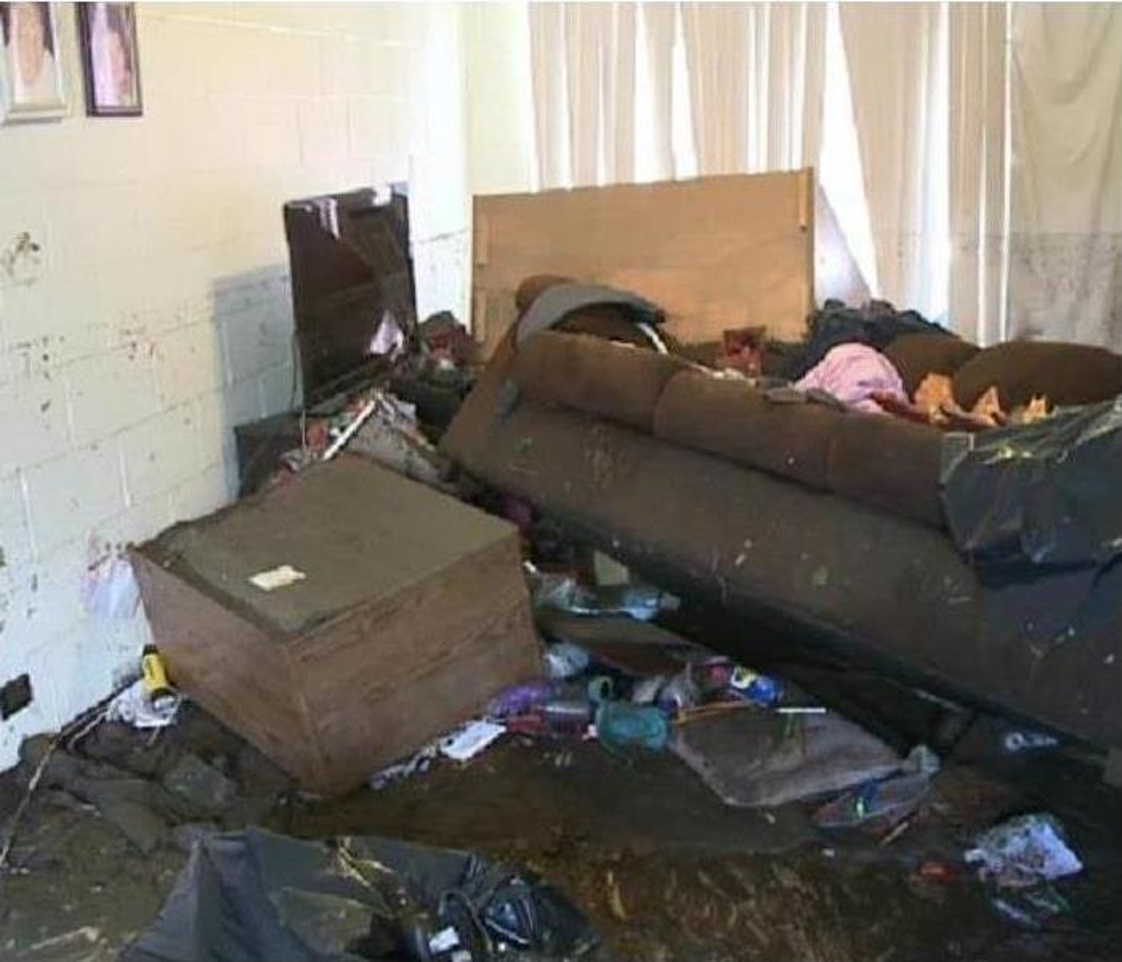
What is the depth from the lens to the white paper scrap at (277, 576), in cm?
269.3
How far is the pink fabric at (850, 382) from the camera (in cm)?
323.4
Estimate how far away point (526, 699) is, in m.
2.840
